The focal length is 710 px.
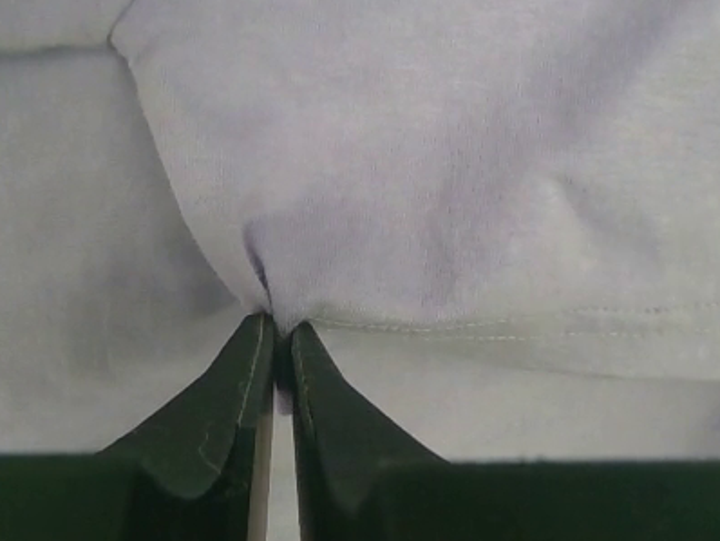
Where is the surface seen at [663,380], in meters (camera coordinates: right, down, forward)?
(0.094, 0.034, 0.233)

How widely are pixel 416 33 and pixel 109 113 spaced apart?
0.071 m

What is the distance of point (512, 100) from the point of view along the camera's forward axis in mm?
171

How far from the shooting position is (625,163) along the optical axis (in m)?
0.181

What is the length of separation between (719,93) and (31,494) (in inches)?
7.69

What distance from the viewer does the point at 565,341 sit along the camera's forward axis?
0.199m

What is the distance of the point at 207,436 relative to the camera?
83 mm

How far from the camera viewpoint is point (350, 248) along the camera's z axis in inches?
6.57

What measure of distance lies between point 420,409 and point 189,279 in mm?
80

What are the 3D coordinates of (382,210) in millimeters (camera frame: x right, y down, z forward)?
(5, -14, 169)

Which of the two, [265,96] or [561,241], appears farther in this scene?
[561,241]

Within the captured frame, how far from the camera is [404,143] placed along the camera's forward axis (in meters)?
0.166

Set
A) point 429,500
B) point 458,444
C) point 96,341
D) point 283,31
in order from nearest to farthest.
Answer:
1. point 429,500
2. point 283,31
3. point 96,341
4. point 458,444

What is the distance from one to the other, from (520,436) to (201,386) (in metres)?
0.148

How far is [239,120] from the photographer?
5.98 inches

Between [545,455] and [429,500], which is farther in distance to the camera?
[545,455]

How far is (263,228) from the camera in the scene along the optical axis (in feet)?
0.514

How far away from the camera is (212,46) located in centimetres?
14.7

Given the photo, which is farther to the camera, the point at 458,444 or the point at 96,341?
the point at 458,444

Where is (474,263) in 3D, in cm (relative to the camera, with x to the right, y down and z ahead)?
(2.8, -0.2, 17.7)

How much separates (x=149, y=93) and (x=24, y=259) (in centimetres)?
5.0

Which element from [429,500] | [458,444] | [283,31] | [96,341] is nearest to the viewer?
[429,500]

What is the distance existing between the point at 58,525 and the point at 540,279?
0.163 meters
